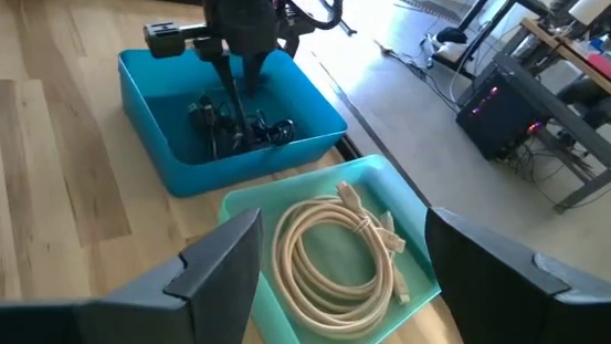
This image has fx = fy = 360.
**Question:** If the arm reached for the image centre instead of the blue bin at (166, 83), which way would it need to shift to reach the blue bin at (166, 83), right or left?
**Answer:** Left

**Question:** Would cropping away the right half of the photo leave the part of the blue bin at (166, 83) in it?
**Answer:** Yes

